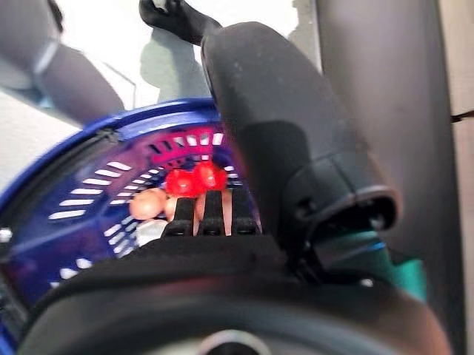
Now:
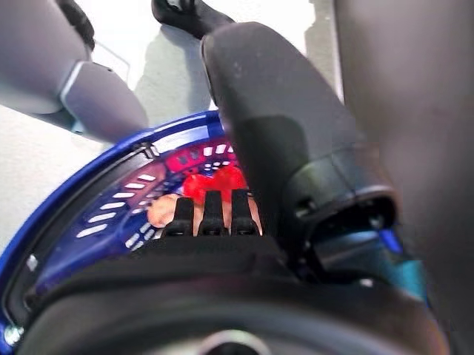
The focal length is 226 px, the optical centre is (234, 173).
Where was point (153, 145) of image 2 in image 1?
[117, 131]
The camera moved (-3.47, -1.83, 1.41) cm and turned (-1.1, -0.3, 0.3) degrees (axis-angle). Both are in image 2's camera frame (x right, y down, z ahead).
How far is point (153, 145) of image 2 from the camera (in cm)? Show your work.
In image 1: (117, 131)
Lens distortion: small
Corrected for the turn = (117, 131) rotated by (1.1, 0.3, -0.3) degrees = (118, 127)
Shift in x = 118 - 153 = -35 px
Pixels from centre = 118 - 234 = -116 px
Depth = (focal length · move right - pixels from centre · move ahead) / shift = (226 · (-3.47) - (-116) · 1.41) / (-35) = (-784.22 - (-163.56)) / (-35) = -620.66 / (-35) = 17.7 cm
